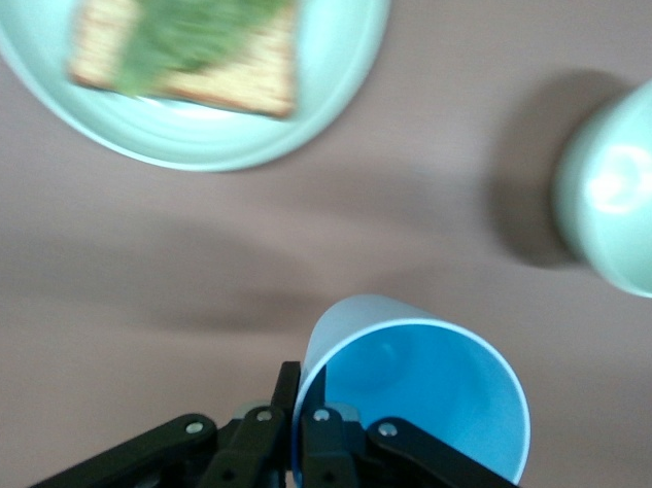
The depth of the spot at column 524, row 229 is 28.2 centimetres.
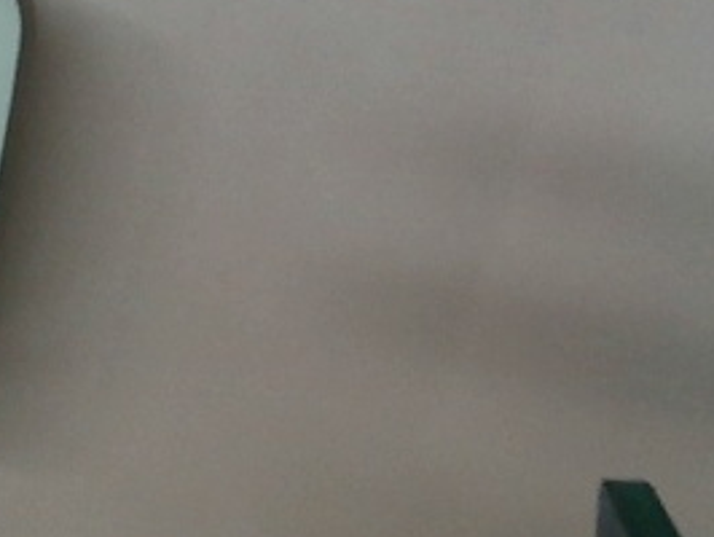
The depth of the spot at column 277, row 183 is 56.7 centimetres.
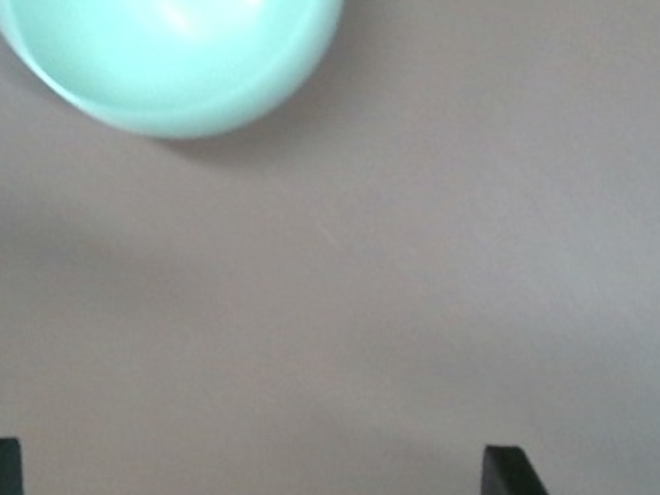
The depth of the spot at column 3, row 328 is 35.5 centimetres.
